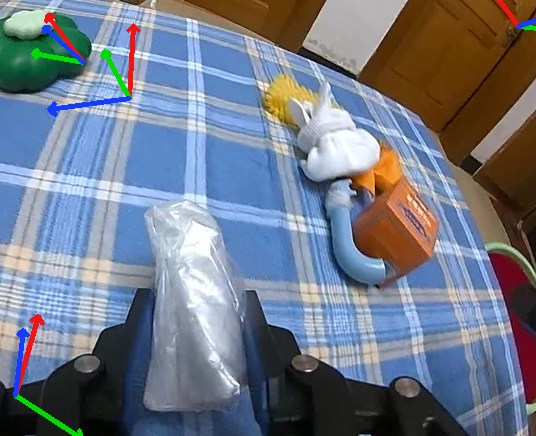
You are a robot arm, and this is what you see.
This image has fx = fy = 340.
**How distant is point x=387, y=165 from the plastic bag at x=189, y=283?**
215 mm

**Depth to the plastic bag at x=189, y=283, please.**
102 mm

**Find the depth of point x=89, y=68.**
215 mm

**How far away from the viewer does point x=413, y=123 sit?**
437 mm

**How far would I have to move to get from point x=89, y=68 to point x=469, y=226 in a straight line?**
408 mm

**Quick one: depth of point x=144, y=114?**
210 mm

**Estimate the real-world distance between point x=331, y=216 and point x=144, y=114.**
141 mm

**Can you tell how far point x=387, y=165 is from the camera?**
267 mm

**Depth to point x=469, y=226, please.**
345 mm

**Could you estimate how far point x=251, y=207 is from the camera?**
205 mm

